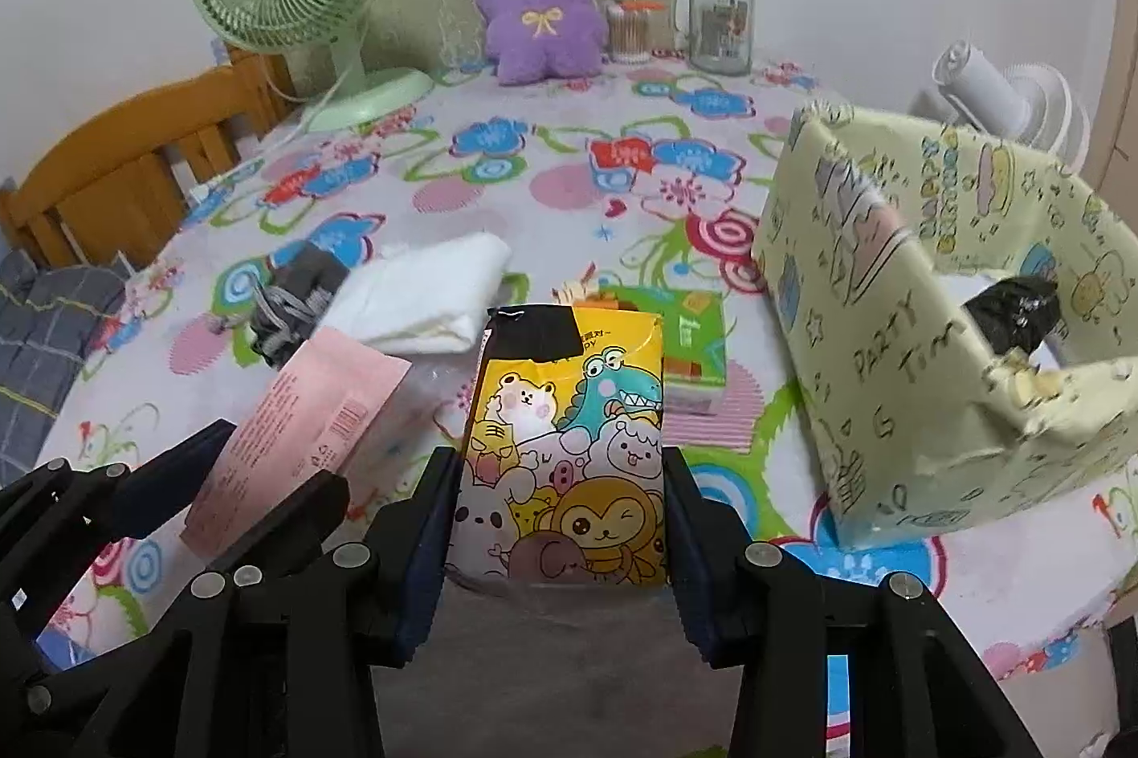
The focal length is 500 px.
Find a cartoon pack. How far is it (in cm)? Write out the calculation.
Pixel: (569, 445)
Edge pixels: (460, 448), (660, 446)
Apparent size = √((660 − 460)² + (448 − 446)²) = 200 px
Real size ≈ 4.6 cm
Depth = focal length × real size ÷ apparent size = 500 × 4.6 ÷ 200 = 11.5 cm
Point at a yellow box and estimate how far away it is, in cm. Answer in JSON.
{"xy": [954, 340], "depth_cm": 8.7}
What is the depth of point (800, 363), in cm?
18.7
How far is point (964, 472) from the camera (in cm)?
8.8
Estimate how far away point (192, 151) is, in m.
0.618
